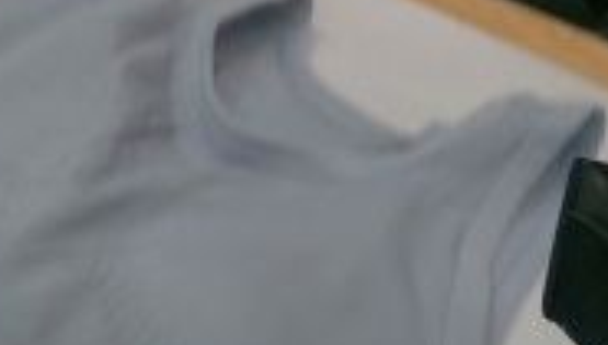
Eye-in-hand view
- For this image, determine the depth of the garment at (185, 254). Use centimetres.
- Maybe 25.8 cm.
- For this image, determine the depth of the spot at pixel (451, 116). Use centimetres.
- Maybe 39.5 cm.
- For this image, determine the depth of the spot at pixel (399, 205). Use centimetres.
- Maybe 31.3 cm.
- For this image, determine the depth of the spot at pixel (202, 80). Use centimetres.
- Maybe 33.1 cm.
- For this image, determine the depth of the spot at pixel (103, 241). Use centimetres.
- Maybe 24.9 cm.
- For this image, determine the depth of the spot at pixel (333, 73). Use centimetres.
- Maybe 40.9 cm.
